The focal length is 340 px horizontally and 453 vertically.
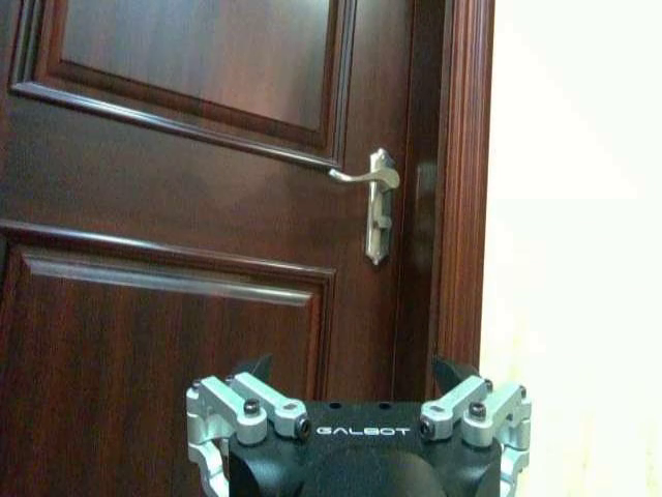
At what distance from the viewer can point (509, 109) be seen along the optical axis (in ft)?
1.89

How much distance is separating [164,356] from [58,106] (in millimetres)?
279

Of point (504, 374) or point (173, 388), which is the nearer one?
point (173, 388)

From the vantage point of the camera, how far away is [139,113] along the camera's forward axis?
0.46 metres

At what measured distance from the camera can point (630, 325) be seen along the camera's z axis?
0.66m

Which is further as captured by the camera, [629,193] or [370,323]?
[629,193]

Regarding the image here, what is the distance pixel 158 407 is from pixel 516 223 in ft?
1.95

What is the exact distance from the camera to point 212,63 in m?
0.50

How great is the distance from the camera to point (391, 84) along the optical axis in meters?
0.60

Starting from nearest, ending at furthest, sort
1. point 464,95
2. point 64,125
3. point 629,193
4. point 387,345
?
point 64,125
point 464,95
point 387,345
point 629,193

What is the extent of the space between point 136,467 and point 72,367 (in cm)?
12.7

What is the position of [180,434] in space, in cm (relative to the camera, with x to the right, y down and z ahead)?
(-21.4, 18.8, 46.4)

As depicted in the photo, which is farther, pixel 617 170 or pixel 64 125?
pixel 617 170

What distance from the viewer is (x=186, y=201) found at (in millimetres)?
478

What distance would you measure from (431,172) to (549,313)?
0.29m

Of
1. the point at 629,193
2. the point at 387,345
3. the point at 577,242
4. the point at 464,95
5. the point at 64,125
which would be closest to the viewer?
the point at 64,125

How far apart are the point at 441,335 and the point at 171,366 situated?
38.0 centimetres

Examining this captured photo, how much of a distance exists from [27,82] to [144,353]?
295mm

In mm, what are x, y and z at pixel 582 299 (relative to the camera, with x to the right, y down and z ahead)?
(457, 64, 615)

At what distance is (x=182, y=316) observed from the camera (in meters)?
0.47

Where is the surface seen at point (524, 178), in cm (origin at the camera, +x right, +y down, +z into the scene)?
(32.9, -9.7, 58.0)

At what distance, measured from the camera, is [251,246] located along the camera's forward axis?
505mm

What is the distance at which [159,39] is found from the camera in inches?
18.82
